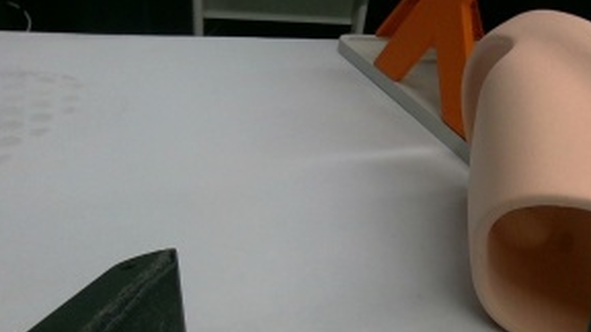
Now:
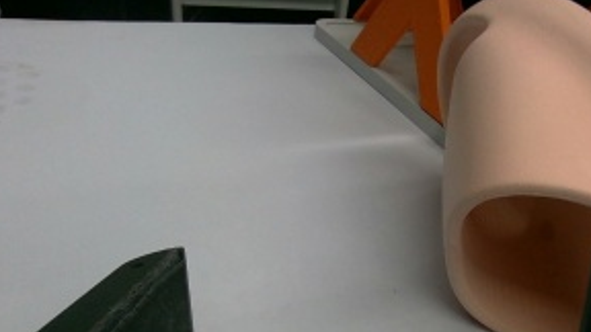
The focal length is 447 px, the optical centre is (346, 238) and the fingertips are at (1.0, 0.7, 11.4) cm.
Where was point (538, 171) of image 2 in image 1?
[561, 183]
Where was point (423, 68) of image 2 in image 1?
[446, 83]
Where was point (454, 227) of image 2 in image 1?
[481, 235]
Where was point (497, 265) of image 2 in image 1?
[519, 273]
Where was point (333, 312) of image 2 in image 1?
[357, 316]
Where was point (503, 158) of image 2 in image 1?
[528, 171]
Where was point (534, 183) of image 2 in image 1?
[558, 194]
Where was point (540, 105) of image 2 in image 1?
[564, 121]
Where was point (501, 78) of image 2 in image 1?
[526, 95]
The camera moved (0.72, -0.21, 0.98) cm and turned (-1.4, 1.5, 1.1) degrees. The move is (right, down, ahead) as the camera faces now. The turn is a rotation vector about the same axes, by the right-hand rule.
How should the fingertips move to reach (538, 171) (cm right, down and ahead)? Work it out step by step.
In image 1: (561, 183)
Lens distortion: small
With the camera's turn undone = (561, 183) rotated by (1.4, -1.5, -1.1) degrees = (546, 169)
Shift in x = 546 − 538 = 8 px, too small to triangulate
Depth by eye ≈ 13.5 cm
Right of the camera = (x − centre x) × depth ÷ focal length = (538 − 346) × 13.5 ÷ 447 = 5.8 cm
Down from the camera = (y − centre y) × depth ÷ focal length = (171 − 238) × 13.5 ÷ 447 = -2.0 cm
Offset = (right, down, depth) − fingertips = (5.8, -2.0, 13.5) − (1.0, 0.7, 11.4) = (4.8, -2.7, 2.1) cm
Is that point where the fingertips would close? no
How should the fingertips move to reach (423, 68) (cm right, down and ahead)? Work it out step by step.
In image 1: (446, 83)
Lens distortion: small
With the camera's turn undone = (446, 83) rotated by (1.4, -1.5, -1.1) degrees = (432, 70)
Shift in x = 432 − 423 = 9 px, too small to triangulate
Depth by eye ≈ 29.6 cm
Right of the camera = (x − centre x) × depth ÷ focal length = (423 − 346) × 29.6 ÷ 447 = 5.1 cm
Down from the camera = (y − centre y) × depth ÷ focal length = (68 − 238) × 29.6 ÷ 447 = -11.3 cm
Offset = (right, down, depth) − fingertips = (5.1, -11.3, 29.6) − (1.0, 0.7, 11.4) = (4.1, -12.0, 18.2) cm
Is that point where the fingertips would close? no
